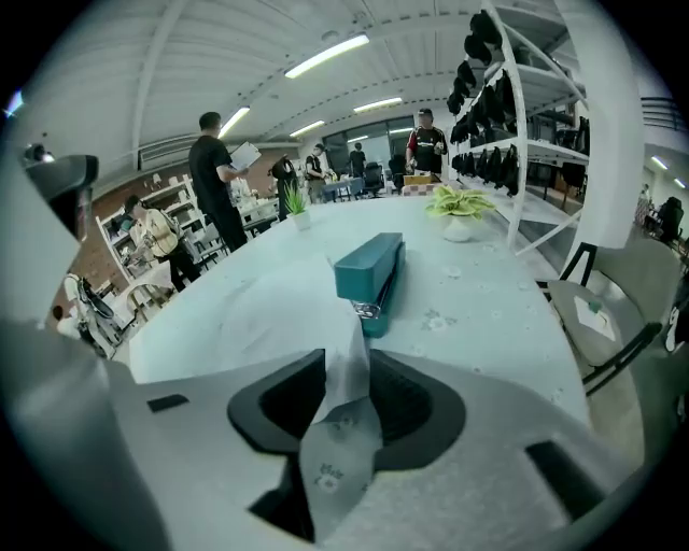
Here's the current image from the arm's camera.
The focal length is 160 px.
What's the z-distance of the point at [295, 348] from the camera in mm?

Its depth is about 130 mm.

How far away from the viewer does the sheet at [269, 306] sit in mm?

It's 185 mm away.

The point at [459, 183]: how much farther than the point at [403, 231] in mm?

Estimated 1202 mm.

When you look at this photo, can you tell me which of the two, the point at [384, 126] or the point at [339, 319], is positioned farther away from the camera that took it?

I'd go with the point at [384, 126].

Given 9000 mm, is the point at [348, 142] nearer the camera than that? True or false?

true

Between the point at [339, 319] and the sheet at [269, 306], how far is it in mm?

About 95 mm apart.

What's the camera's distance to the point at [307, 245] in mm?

324 mm from the camera.

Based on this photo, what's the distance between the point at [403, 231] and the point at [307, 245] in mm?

Approximately 191 mm.

